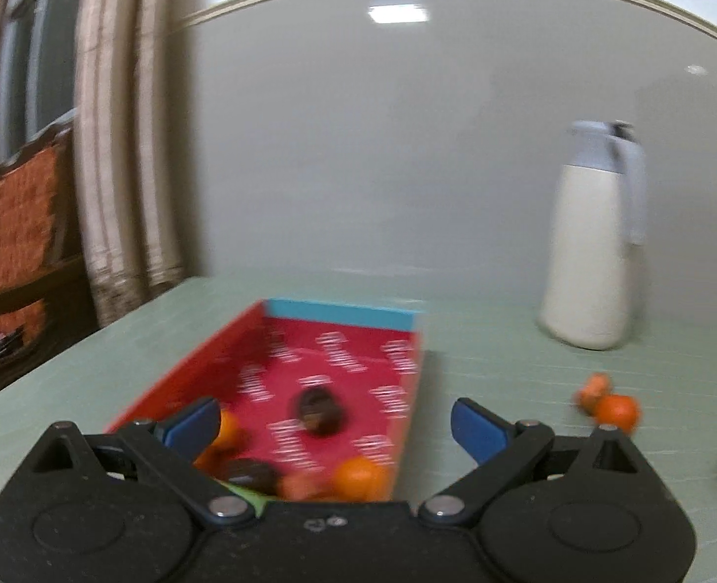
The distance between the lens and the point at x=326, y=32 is 0.489 meters.
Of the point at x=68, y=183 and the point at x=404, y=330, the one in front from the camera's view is the point at x=404, y=330.
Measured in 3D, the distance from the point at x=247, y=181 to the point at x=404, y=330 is 0.425 meters.
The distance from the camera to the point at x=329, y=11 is 0.475 meters.
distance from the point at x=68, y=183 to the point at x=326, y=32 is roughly 0.600 meters
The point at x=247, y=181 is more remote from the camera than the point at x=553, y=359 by 0.246 meters.
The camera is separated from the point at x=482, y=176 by 0.500 meters.
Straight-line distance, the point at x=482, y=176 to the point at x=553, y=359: 0.278 meters.
